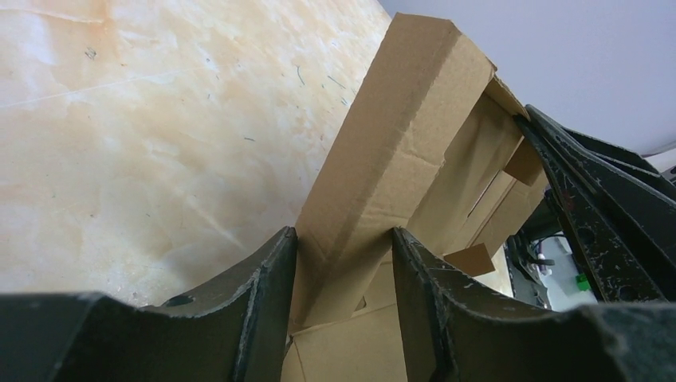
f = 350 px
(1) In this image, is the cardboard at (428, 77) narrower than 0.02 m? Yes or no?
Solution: No
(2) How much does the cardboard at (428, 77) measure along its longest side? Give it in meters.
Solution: 0.125 m
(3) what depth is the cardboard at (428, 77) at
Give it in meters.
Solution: 0.115 m
